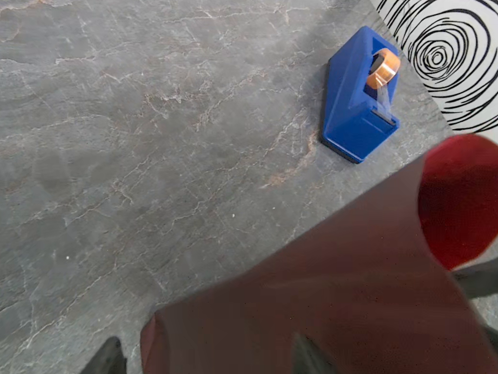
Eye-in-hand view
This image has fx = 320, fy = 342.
Is the blue tape dispenser at <359, 97> within a radius of 10 cm around the gripper fingertips?
(A) Yes
(B) No
Answer:
(B)
